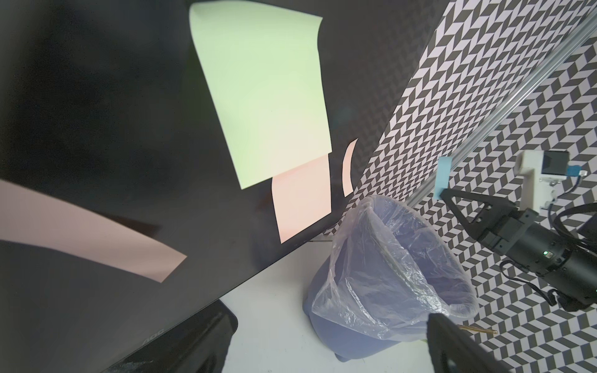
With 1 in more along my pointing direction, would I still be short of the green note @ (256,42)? yes
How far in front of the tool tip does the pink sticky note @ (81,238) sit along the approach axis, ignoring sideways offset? About 10 mm along the axis.
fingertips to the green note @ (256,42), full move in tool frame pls You'd move 26 mm left, 104 mm up and 56 mm forward.
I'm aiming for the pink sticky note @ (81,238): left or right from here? The answer is left.
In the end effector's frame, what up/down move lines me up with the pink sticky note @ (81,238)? Go 32 mm up.
